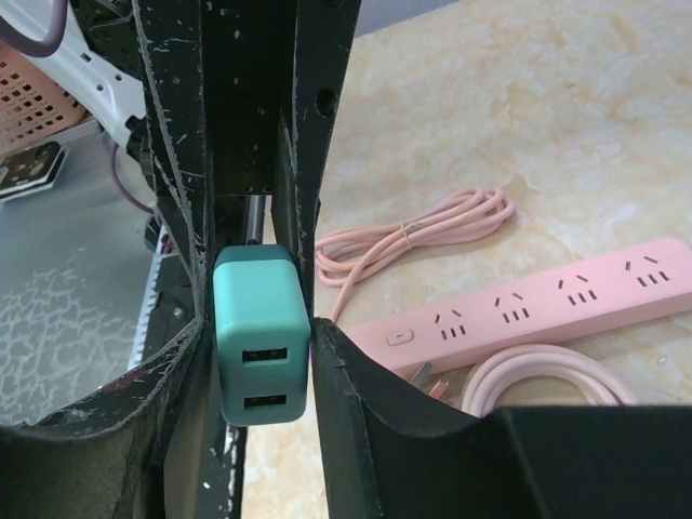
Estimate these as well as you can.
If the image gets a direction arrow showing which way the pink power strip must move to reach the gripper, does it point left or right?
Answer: Left.
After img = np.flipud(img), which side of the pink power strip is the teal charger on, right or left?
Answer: Left.
